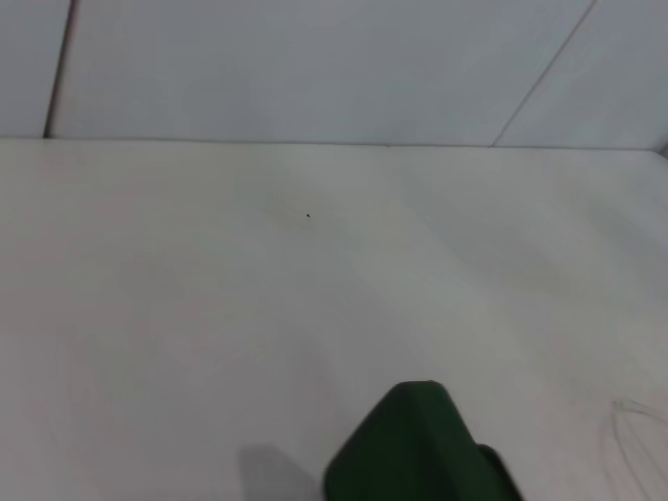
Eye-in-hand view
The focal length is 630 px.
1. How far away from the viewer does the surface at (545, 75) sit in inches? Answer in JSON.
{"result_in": 23.0}
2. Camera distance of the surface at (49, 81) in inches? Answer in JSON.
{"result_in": 15.3}
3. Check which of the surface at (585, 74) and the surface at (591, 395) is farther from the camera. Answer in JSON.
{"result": "surface at (585, 74)"}
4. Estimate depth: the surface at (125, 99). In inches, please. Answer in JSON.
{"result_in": 16.6}
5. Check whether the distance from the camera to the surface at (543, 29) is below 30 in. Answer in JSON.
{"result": true}
